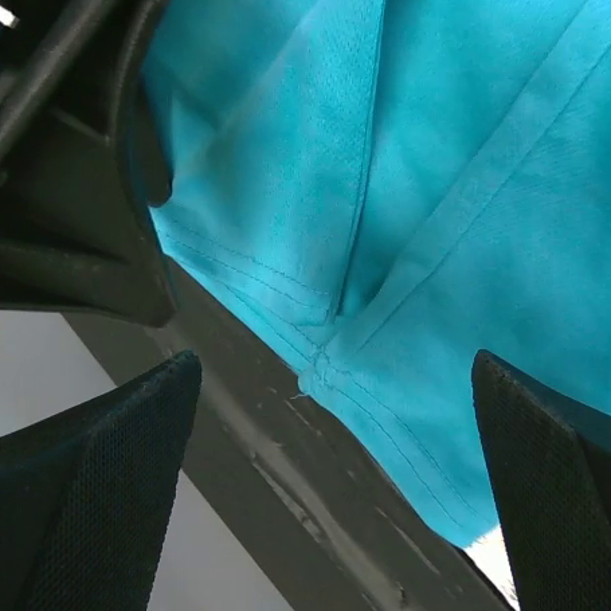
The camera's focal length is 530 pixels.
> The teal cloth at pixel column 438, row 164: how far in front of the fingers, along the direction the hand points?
The teal cloth at pixel column 438, row 164: 4.8cm.
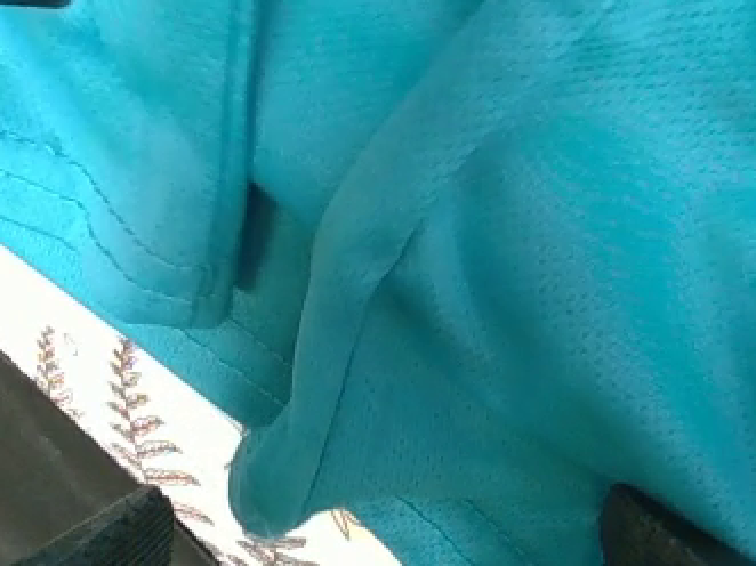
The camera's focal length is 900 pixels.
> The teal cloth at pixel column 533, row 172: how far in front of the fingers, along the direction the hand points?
The teal cloth at pixel column 533, row 172: 1.0cm.
